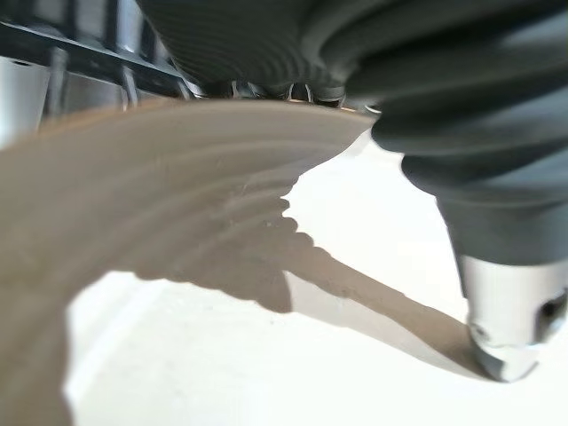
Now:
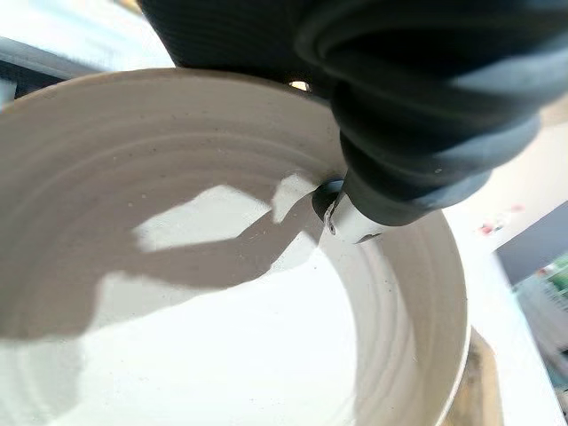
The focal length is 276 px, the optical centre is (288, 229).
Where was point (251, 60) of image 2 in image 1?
moved
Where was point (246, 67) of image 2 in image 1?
moved
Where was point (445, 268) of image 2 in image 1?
out of view
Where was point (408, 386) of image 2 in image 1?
out of view
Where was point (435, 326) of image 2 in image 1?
out of view
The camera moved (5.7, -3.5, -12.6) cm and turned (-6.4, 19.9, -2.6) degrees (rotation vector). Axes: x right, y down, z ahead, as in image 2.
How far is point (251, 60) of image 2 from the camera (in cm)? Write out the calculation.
Match in image 1: it moved, so can't triangulate
Estimated depth ≈ 8.5 cm
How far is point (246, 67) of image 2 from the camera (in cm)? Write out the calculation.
Match in image 1: it moved, so can't triangulate
Estimated depth ≈ 8.9 cm
